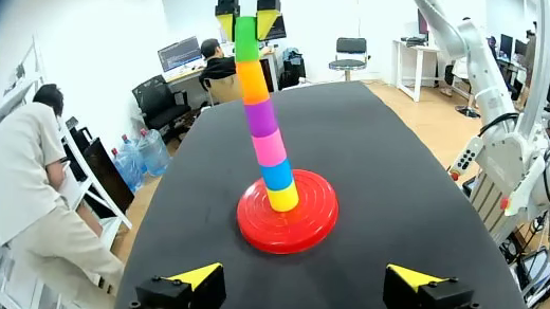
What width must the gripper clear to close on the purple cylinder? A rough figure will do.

34mm

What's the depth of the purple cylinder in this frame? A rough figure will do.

255mm

